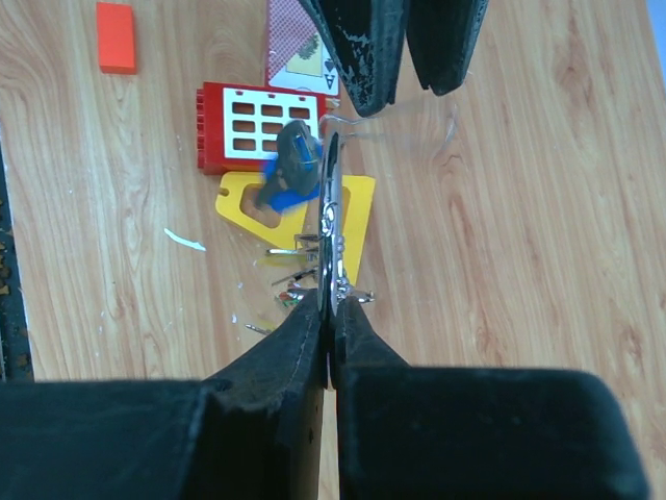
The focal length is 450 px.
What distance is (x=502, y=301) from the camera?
43.2 cm

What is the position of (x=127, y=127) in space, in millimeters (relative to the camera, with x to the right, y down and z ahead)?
(-157, -94, 346)

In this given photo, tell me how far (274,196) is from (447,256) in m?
0.174

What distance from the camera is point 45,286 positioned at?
1.043ft

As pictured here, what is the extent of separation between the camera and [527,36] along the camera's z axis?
0.481 m

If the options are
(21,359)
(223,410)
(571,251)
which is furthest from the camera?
(571,251)

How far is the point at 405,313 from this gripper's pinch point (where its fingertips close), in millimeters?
261

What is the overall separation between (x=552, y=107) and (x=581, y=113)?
0.042m

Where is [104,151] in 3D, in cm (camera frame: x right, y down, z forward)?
(-17.1, -7.4, 33.9)

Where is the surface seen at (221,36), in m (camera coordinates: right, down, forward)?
(-0.094, -0.179, 0.376)

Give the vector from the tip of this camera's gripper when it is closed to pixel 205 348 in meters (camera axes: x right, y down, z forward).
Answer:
(-0.097, 0.058, 0.196)

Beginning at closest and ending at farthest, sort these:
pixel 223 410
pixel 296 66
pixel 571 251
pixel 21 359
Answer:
pixel 223 410
pixel 21 359
pixel 296 66
pixel 571 251

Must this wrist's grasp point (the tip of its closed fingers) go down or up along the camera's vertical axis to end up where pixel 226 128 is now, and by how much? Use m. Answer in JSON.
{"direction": "up", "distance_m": 0.108}

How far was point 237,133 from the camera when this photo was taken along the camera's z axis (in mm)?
337

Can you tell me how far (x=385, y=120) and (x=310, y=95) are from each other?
8.7 centimetres

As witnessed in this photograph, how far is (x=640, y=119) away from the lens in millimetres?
522

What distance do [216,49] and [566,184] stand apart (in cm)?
37.8

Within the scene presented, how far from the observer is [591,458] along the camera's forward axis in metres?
0.029

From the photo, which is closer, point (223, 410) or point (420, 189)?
point (223, 410)

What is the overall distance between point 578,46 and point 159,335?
1.769 feet

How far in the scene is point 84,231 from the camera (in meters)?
0.329

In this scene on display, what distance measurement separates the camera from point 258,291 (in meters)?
0.362

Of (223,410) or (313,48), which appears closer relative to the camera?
(223,410)

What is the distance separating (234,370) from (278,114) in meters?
0.293

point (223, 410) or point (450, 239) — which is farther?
point (450, 239)

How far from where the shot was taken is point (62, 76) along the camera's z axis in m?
0.336

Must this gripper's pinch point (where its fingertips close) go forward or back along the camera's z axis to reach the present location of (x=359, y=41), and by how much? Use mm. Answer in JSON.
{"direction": "back", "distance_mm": 42}
